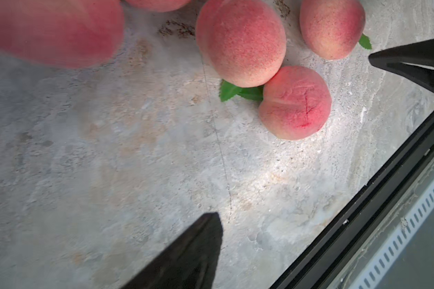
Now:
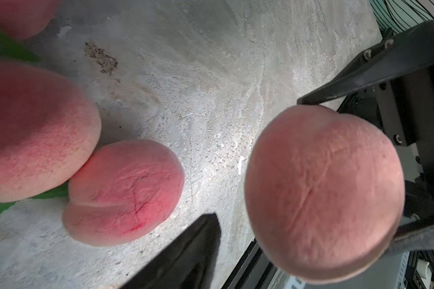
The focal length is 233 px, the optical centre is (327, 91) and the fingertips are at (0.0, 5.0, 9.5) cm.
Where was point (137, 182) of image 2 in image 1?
[307, 92]
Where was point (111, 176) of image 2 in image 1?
[292, 83]
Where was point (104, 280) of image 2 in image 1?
[270, 168]
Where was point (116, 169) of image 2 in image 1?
[295, 80]
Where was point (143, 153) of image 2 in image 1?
[310, 74]
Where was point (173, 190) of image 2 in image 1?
[327, 106]
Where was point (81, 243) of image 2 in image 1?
[261, 136]
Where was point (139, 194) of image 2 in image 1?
[309, 101]
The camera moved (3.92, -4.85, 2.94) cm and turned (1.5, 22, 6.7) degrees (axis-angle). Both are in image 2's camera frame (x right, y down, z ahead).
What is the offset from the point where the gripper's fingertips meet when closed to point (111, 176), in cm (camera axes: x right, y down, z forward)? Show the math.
Same point in image 1: (292, 83)
Lens distortion: small
With the camera's turn undone = (292, 83) rotated by (-1.5, -22, -6.7) degrees = (189, 99)
Disparity in x = 189 - 111 = 78 px
Pixels from centre = 189 - 327 = -138 px
Depth = (focal length · move right - pixels from centre · move ahead) / disparity = (233 · 3.92 - (-138) · 2.94) / 78 = (913.36 - (-405.72)) / 78 = 1319.08 / 78 = 16.9 cm
Right of the camera ≈ -15.8 cm
Down from the camera ≈ 5.8 cm
From the fingertips = (right, down, depth) - fingertips = (-15.8, 5.8, 16.9) - (0.0, 5.0, 9.5) = (-15.8, 0.8, 7.4) cm
Between the fingers? no
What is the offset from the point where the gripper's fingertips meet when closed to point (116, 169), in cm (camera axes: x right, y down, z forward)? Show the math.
Same point in image 1: (295, 80)
Lens distortion: small
With the camera's turn undone = (295, 80) rotated by (-1.5, -22, -6.7) degrees = (193, 95)
Disparity in x = 193 - 116 = 77 px
Pixels from centre = 193 - 327 = -134 px
Depth = (focal length · move right - pixels from centre · move ahead) / disparity = (233 · 3.92 - (-134) · 2.94) / 77 = (913.36 - (-393.96)) / 77 = 1307.32 / 77 = 17.0 cm
Right of the camera ≈ -15.4 cm
Down from the camera ≈ 5.3 cm
From the fingertips = (right, down, depth) - fingertips = (-15.4, 5.3, 17.0) - (0.0, 5.0, 9.5) = (-15.4, 0.3, 7.5) cm
Between the fingers? no
